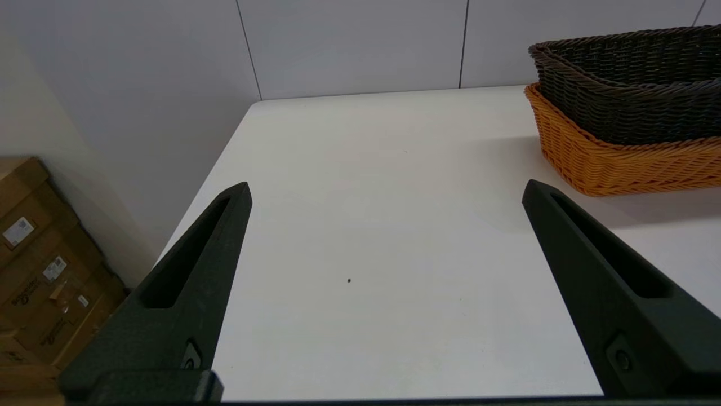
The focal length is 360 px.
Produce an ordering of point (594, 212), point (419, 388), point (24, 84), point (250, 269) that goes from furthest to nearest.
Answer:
point (24, 84) > point (594, 212) > point (250, 269) > point (419, 388)

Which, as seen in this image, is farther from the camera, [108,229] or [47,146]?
[108,229]

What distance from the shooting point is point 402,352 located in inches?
12.07

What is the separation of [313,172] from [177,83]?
1.222ft

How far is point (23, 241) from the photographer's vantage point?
759 millimetres

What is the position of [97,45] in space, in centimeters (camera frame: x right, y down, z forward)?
(-47.0, -28.4, 63.0)

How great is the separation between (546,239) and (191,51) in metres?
0.708

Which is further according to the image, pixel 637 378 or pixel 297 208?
pixel 297 208

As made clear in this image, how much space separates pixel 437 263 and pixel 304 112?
40.6cm

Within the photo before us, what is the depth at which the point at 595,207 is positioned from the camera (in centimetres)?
43.0

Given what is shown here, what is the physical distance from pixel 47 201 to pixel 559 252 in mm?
1046

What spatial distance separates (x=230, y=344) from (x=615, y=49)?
0.585 m

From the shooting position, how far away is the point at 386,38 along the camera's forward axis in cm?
64.2

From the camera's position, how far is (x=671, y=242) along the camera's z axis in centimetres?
38.3

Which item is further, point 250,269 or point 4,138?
point 4,138

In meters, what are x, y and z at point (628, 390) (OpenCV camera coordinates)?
(0.054, 0.038, 0.075)

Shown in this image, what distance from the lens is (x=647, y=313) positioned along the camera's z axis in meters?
0.070

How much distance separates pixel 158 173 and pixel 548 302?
0.803 meters

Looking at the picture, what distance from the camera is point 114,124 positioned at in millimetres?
726

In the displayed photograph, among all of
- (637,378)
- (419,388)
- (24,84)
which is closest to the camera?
(637,378)

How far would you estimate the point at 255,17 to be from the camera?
2.014 feet

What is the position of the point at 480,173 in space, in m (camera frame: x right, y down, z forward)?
(0.156, -0.047, 0.493)

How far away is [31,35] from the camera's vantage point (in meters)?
0.618
